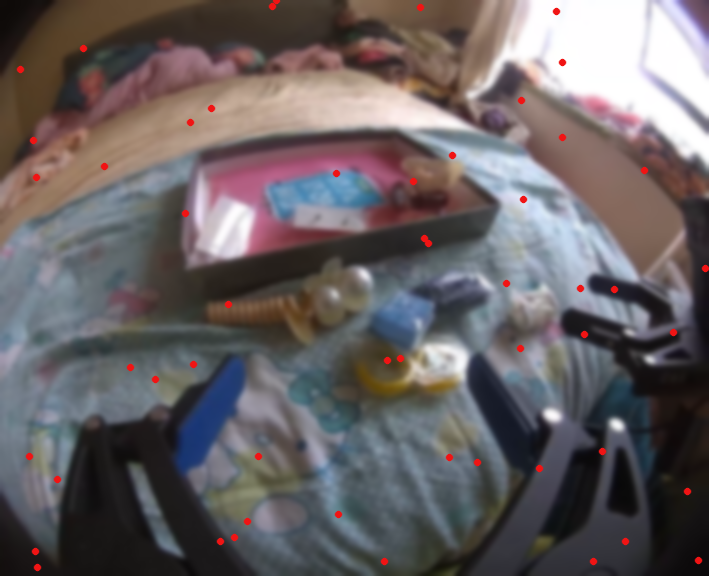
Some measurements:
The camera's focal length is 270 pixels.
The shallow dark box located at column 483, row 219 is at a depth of 25.6 cm.
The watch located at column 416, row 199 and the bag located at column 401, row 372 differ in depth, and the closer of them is the bag.
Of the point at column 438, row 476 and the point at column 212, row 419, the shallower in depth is the point at column 212, row 419.
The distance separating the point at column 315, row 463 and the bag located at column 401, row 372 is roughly 7.7 cm.
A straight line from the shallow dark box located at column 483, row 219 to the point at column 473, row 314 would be 10.6 cm long.
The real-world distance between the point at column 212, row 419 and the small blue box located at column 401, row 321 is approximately 11.7 cm.
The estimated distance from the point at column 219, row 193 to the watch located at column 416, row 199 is 22.2 cm.
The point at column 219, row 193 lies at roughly 27.9 cm from the camera.
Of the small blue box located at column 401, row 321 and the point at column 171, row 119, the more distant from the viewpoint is the point at column 171, row 119.
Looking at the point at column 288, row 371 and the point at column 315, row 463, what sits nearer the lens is the point at column 315, row 463.
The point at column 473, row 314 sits 21.5 cm from the camera.
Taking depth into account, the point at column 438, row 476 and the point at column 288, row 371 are 11.6 cm apart.
